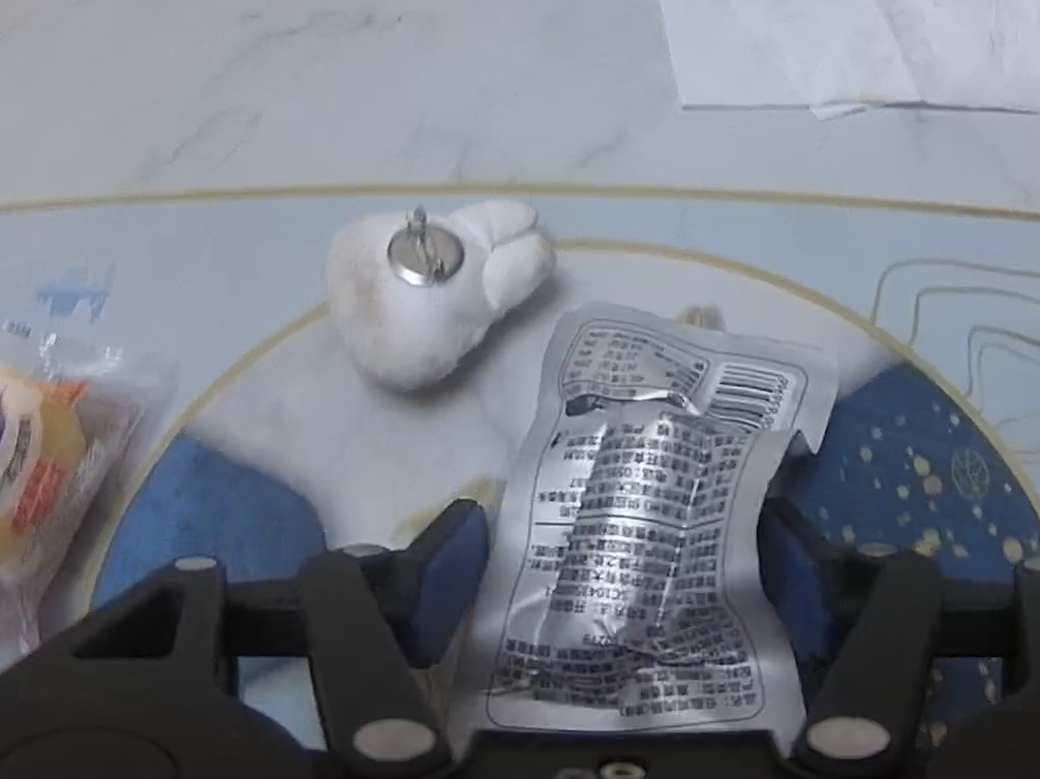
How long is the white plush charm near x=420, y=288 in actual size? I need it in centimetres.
5.5
